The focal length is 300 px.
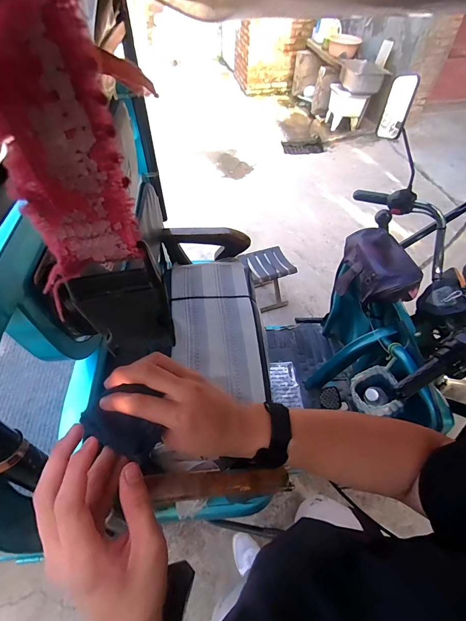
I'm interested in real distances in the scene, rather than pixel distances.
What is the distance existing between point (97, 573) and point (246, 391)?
661 mm

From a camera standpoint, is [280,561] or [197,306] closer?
[280,561]

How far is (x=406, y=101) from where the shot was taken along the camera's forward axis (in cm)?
79.7

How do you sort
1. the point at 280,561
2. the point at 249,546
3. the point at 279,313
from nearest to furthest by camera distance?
the point at 280,561 < the point at 249,546 < the point at 279,313

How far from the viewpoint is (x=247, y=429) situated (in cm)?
32.5

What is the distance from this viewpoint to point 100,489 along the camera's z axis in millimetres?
261

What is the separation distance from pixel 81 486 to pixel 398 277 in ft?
3.008

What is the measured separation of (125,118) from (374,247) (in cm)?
77.2

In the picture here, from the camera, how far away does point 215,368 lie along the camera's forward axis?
89.4 centimetres

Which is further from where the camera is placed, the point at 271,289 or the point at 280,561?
the point at 271,289

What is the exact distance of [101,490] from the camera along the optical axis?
26.2 centimetres

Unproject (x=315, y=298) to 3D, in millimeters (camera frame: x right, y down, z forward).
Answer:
(528, -79, 1951)

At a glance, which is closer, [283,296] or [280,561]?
[280,561]

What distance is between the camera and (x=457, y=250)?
1156 millimetres

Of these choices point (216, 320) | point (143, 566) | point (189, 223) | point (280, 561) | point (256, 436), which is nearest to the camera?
point (143, 566)

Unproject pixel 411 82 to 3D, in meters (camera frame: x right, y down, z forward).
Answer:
(0.456, -0.580, 0.777)

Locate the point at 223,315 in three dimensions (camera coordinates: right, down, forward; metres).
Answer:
(-0.030, 0.018, 1.009)

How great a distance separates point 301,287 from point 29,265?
1.884 meters

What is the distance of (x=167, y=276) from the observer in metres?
1.187

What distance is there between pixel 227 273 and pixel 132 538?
935 mm

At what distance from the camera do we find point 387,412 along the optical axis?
0.878 m

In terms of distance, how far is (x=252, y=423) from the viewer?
0.329m

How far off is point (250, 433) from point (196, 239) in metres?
0.878
